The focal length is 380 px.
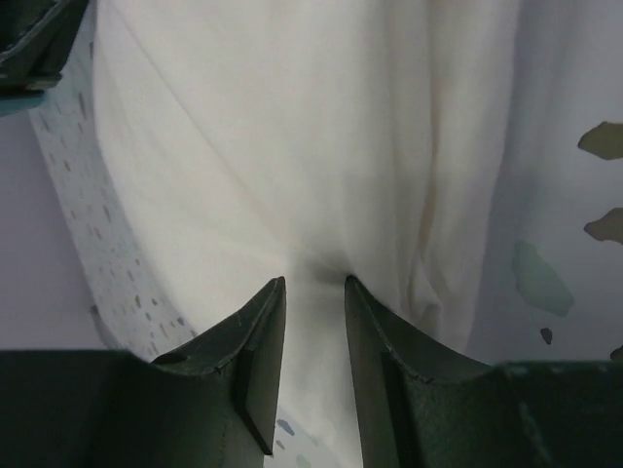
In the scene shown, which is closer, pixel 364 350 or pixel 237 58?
pixel 364 350

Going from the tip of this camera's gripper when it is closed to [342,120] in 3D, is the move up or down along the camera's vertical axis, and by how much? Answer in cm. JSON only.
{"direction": "up", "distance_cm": 5.9}

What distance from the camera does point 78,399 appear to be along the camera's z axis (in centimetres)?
3.1

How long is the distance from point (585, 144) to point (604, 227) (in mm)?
20

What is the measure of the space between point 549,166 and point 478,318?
53mm

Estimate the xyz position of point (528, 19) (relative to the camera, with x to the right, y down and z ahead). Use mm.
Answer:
(48, -50, 86)

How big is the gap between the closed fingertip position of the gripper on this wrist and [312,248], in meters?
0.020

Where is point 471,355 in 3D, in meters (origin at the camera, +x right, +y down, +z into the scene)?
(0.052, 0.040, 0.131)

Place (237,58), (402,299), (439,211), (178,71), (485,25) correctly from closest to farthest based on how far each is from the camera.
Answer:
(485,25) < (439,211) < (402,299) < (237,58) < (178,71)

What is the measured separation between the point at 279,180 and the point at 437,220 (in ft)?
0.243

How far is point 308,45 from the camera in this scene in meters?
0.129

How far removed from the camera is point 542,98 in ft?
0.295

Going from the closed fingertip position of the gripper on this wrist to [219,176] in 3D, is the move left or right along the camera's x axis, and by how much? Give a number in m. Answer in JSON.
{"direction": "left", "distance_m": 0.051}

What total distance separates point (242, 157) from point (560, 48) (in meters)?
0.132

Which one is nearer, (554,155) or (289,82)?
(554,155)

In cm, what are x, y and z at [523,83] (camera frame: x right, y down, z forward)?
(4.9, -3.8, 9.2)

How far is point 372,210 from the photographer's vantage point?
134mm

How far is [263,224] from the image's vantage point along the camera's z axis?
0.186 m

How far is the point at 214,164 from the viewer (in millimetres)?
202

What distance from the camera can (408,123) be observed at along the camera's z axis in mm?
117

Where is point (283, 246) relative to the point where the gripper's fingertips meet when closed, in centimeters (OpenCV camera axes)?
(-1.5, -1.5, 2.9)

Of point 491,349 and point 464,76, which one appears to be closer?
point 464,76

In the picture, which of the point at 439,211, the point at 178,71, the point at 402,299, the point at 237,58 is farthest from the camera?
the point at 178,71

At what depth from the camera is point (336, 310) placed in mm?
167

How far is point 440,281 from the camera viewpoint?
12.7 centimetres

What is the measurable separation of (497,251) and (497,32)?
5.8 cm

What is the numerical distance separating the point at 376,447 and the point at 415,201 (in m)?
0.073
